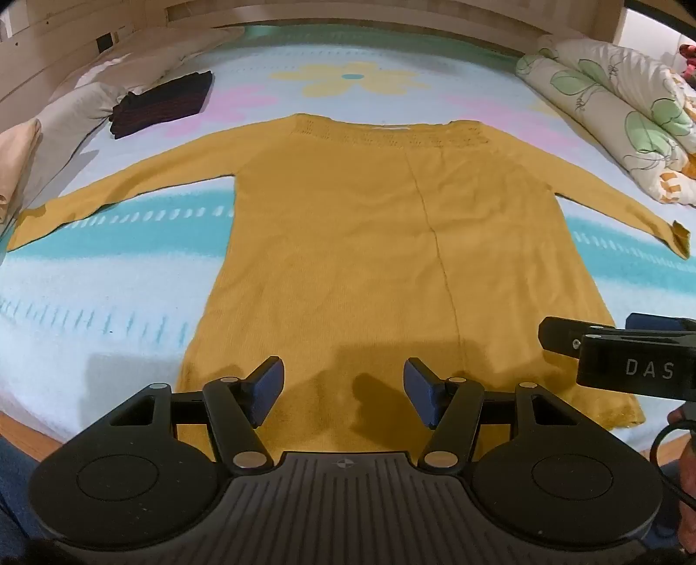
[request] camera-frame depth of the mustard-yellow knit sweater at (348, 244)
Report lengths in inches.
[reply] 11.2 in.
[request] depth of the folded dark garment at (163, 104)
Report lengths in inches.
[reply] 18.3 in.
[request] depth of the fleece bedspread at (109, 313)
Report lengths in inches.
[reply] 9.0 in.
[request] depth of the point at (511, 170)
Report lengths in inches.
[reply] 14.6 in.
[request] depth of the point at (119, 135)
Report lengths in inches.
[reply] 17.0 in.
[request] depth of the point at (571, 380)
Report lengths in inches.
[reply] 8.2 in.
